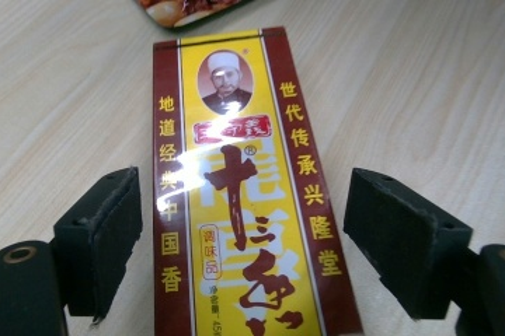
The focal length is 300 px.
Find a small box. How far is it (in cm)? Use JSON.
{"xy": [251, 275], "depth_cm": 9.0}
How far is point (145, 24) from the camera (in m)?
0.173
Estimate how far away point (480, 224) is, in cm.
11.5
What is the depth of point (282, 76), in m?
0.120
